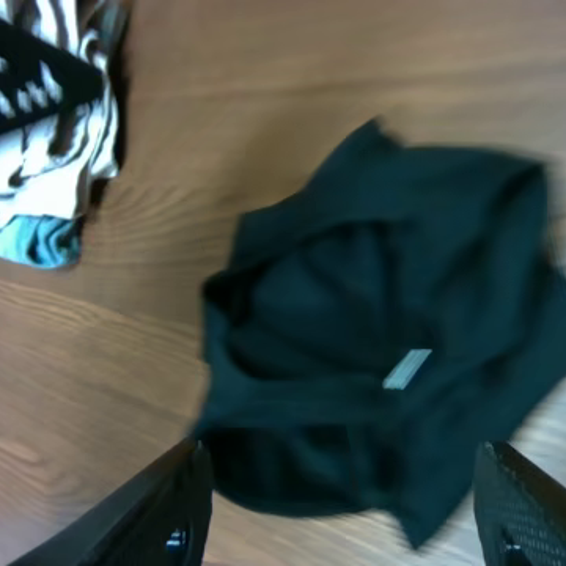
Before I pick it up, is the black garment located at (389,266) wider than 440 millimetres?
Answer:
no
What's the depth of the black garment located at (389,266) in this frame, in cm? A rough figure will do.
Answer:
29 centimetres
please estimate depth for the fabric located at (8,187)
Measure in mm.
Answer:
506 millimetres
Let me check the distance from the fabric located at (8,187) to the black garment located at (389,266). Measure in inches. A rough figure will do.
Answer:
17 inches
